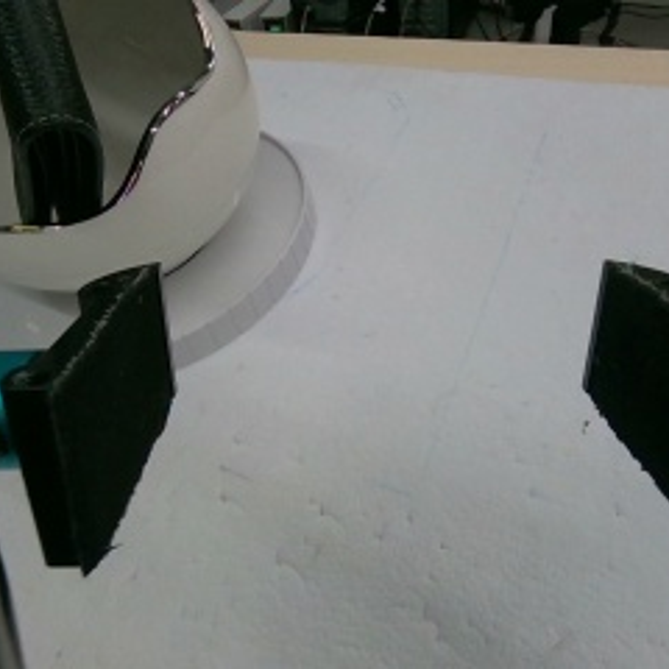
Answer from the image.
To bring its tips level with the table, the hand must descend 9 centimetres.
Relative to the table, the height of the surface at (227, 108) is 8 centimetres.
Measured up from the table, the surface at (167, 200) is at 6 centimetres.
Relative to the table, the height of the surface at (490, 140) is 0 centimetres.
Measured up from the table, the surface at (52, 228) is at 7 centimetres.
